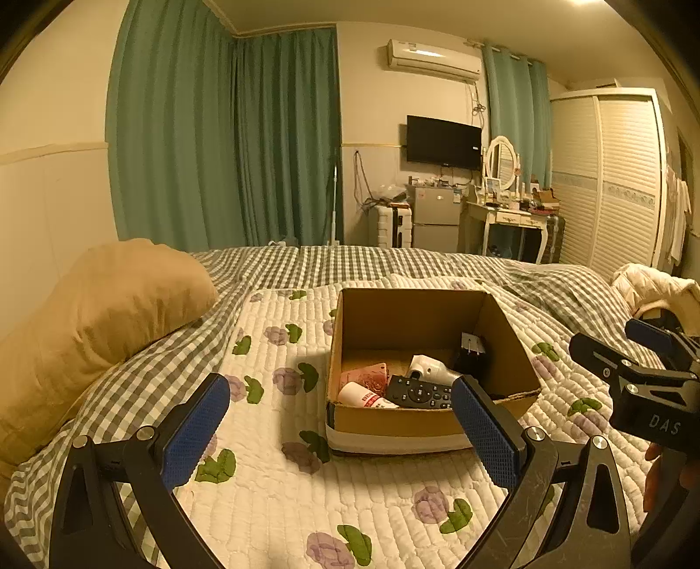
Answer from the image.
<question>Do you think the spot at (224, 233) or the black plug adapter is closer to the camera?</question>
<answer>That would be the black plug adapter.</answer>
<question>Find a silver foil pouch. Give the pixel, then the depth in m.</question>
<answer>I can't spot any silver foil pouch.</answer>
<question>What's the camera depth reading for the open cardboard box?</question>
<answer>Depth: 0.289 metres.</answer>
